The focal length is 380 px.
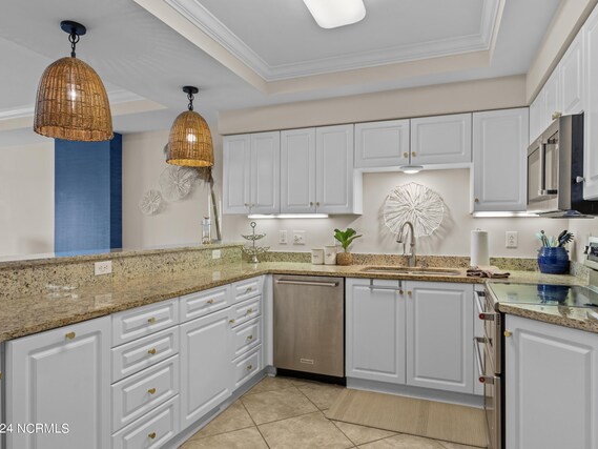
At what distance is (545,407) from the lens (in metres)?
1.45

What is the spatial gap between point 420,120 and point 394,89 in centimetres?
34

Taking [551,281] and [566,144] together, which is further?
[551,281]

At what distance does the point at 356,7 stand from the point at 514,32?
0.93 metres

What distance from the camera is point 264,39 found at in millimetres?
2664

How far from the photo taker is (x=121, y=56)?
99.1 inches

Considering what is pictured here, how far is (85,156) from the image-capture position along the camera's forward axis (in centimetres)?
460

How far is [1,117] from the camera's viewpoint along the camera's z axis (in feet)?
15.0

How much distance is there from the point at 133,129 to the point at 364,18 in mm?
3142

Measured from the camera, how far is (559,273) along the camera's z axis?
256cm

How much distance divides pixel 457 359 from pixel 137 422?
2.03m

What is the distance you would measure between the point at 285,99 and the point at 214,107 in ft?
2.36

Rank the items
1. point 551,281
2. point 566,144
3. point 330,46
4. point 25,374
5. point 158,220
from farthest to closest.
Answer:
point 158,220, point 330,46, point 551,281, point 566,144, point 25,374

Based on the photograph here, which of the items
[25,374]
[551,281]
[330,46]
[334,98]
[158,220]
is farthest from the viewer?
[158,220]

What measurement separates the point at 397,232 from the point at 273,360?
1.53 meters

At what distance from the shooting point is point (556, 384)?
1.41 m

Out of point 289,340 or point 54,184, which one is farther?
point 54,184

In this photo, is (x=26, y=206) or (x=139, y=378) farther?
(x=26, y=206)

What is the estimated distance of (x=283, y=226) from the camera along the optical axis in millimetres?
3794

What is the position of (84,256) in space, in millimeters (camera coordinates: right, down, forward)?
(-1210, 179, 2172)

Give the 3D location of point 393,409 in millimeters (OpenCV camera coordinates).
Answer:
(653, 1273, 2572)

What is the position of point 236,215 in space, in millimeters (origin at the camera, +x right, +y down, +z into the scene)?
(-644, -98, 3957)

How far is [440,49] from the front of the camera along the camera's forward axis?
2.69 meters
